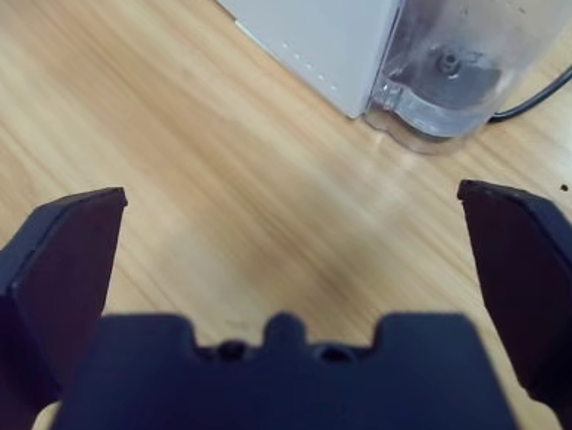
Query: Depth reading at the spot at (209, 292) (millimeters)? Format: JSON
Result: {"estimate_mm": 266}
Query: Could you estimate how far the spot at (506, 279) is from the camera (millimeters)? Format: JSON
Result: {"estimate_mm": 98}
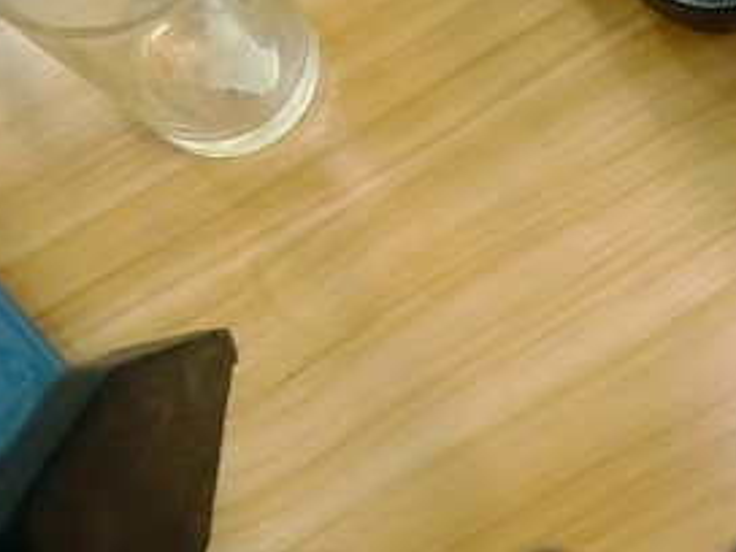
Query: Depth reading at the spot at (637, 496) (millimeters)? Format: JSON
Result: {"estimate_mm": 236}
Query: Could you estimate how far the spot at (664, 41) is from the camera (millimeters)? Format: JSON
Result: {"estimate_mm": 268}
